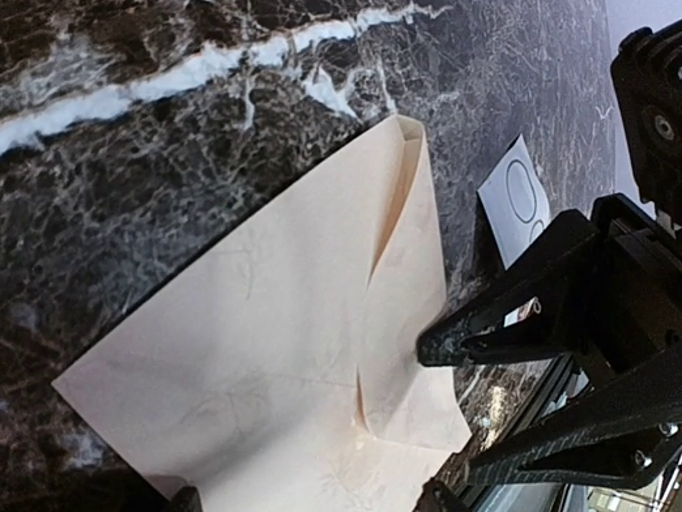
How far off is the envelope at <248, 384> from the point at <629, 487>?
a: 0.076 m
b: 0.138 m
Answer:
b
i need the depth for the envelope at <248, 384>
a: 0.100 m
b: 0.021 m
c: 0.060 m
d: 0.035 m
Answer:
a
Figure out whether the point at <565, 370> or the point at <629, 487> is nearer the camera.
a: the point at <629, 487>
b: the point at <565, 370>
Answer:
a
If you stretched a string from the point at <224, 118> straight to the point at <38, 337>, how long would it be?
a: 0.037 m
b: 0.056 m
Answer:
b
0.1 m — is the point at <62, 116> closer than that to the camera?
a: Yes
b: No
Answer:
a
